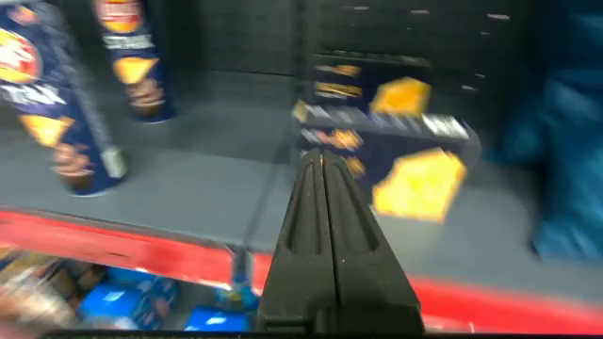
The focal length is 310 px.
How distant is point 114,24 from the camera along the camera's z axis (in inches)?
15.22

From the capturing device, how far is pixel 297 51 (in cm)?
47.1

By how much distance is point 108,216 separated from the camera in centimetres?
32.9

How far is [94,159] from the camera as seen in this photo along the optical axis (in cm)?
33.1

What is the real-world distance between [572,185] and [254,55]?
43.5cm

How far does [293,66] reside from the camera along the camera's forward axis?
19.16 inches

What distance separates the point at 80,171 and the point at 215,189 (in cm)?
14.2

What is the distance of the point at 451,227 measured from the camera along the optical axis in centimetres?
32.8

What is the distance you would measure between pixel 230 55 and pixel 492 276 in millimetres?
459

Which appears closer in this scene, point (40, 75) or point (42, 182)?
point (40, 75)

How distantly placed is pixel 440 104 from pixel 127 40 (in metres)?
0.457

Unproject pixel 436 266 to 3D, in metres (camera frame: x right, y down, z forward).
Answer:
(0.129, 0.093, 0.292)

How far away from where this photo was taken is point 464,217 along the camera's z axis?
34.0 cm

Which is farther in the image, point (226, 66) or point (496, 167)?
point (226, 66)

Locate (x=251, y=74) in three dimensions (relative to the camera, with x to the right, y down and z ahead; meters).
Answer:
(-0.082, -0.156, 0.509)

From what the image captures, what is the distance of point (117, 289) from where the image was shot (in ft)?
1.790

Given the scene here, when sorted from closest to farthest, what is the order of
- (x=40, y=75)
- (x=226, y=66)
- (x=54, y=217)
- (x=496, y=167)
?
(x=40, y=75) → (x=54, y=217) → (x=496, y=167) → (x=226, y=66)

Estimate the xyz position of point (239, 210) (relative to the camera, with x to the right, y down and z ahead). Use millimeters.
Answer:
(-68, 46, 341)

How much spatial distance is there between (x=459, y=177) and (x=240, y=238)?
8.80 inches

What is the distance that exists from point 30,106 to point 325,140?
27.4cm

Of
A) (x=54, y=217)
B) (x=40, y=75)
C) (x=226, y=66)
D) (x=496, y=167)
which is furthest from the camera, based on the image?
(x=226, y=66)

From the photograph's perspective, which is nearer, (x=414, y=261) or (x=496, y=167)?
(x=414, y=261)

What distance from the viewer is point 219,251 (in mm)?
309
